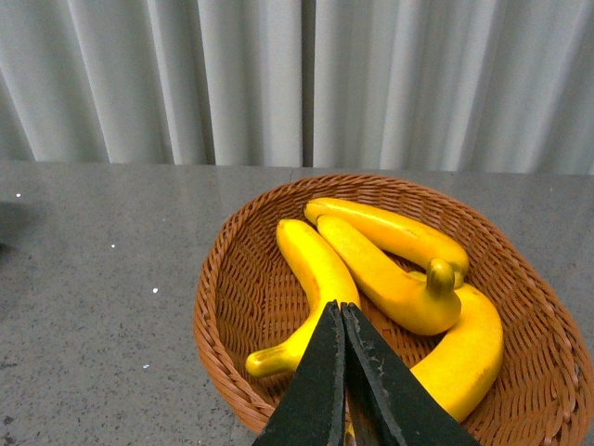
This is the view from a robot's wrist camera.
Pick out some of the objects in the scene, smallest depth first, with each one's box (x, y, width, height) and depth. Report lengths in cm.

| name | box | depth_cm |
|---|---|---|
| yellow banana | [411, 283, 93, 139] | 23.1 |
| yellow banana | [316, 215, 145, 120] | 24.9 |
| yellow banana | [245, 219, 115, 158] | 31.1 |
| brown wicker basket | [194, 175, 400, 271] | 32.1 |
| yellow banana | [304, 197, 165, 90] | 35.6 |
| white curtain | [0, 0, 594, 174] | 58.5 |

